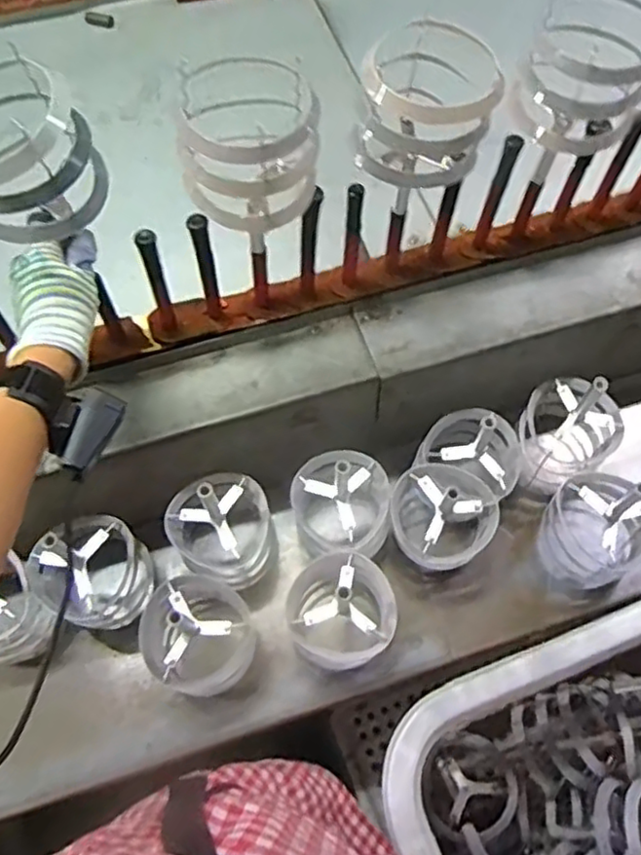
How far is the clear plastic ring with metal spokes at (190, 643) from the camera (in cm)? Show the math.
Opposite edges: (195, 574), (195, 697)
Physical size ≈ 13.5 cm
Size in the image = 697 - 574 = 123 px
Focal length ≈ 660 px
Depth = focal length · physical size / size in the image = 660 · 13.5 / 123 = 72.4 cm
